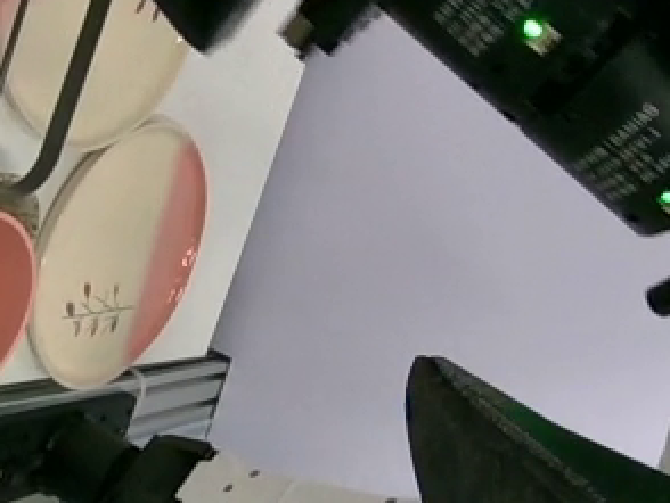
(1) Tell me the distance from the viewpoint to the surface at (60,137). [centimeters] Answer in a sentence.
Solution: It's 38 cm away.
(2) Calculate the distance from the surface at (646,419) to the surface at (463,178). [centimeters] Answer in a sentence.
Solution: They're about 26 cm apart.
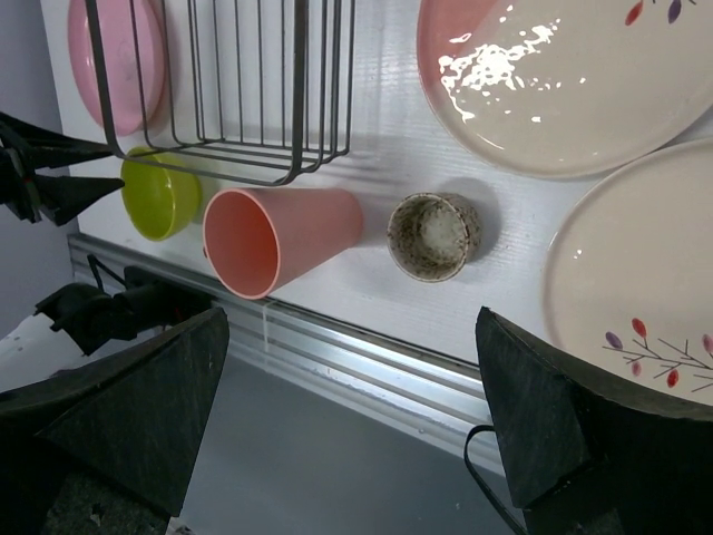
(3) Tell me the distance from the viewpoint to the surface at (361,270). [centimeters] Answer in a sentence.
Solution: It's 44 cm away.
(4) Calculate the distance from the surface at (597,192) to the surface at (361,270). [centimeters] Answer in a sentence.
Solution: They're about 22 cm apart.
